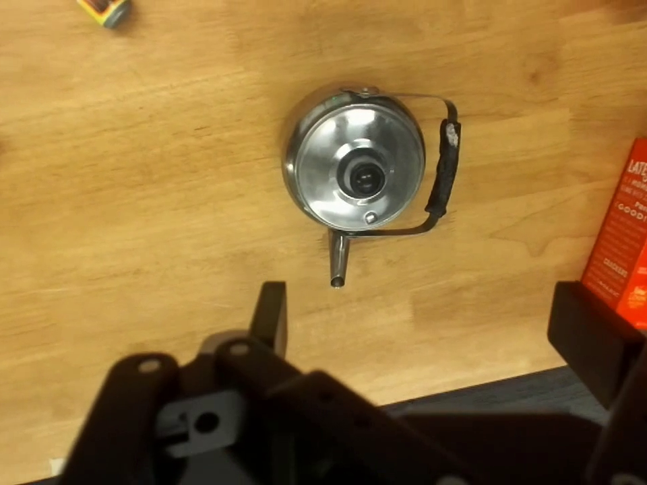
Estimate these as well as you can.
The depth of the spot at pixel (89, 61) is 38.2 centimetres.
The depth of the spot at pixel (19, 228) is 42.8 centimetres.
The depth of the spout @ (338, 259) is 42.4 centimetres.
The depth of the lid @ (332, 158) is 35.1 centimetres.
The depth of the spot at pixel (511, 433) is 8.9 centimetres.
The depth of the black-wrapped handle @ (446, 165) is 38.2 centimetres.
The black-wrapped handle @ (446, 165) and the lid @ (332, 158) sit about 9.4 centimetres from each other.
